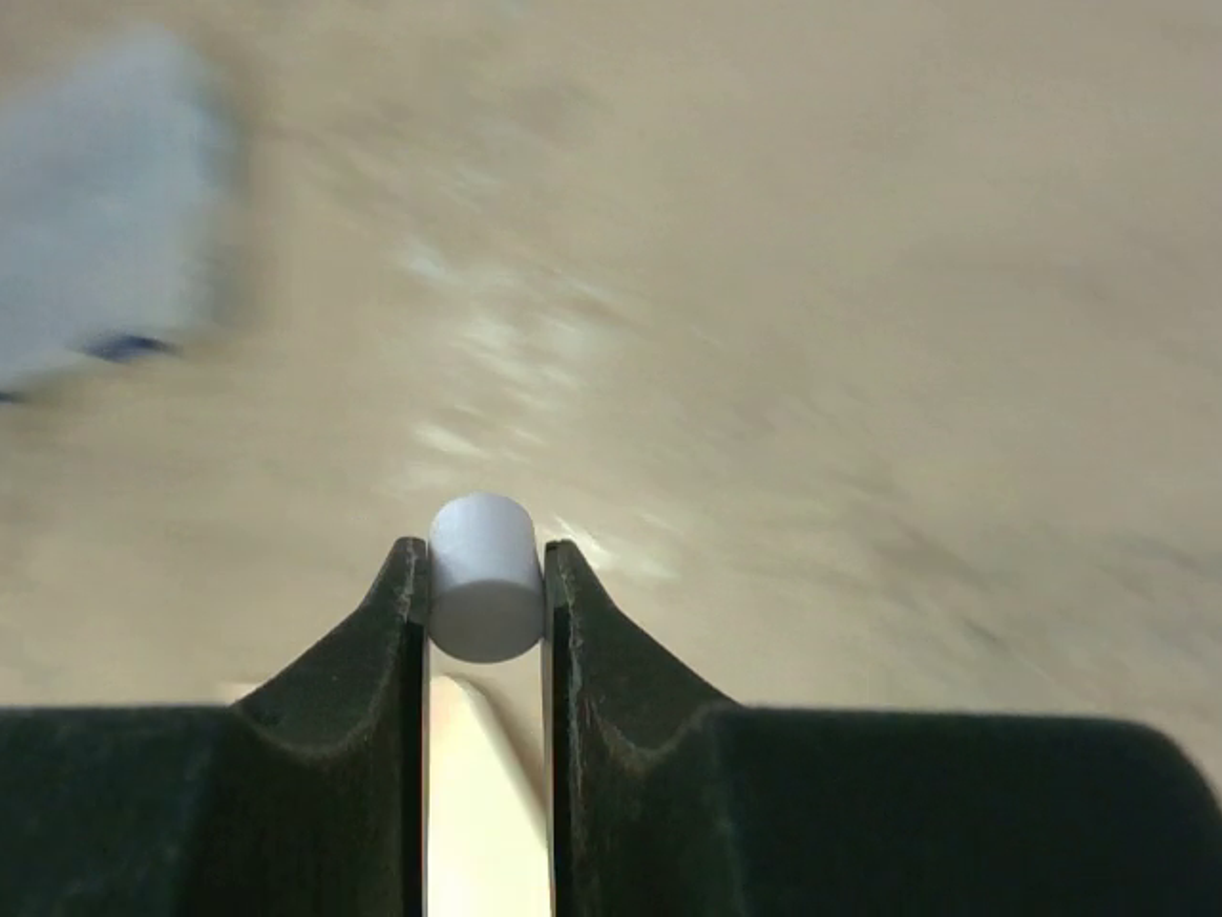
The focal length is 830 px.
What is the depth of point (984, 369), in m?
0.238
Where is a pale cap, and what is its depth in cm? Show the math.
Pixel: (484, 574)
Endpoints: (483, 493), (487, 663)
Apparent size = sqrt((487 - 483)**2 + (663 - 493)**2) = 170 px
Physical size ~ 2.8 cm
Distance = focal length * physical size / apparent size = 830 * 2.8 / 170 = 13.7 cm
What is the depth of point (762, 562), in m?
0.264
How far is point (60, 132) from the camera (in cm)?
38.7
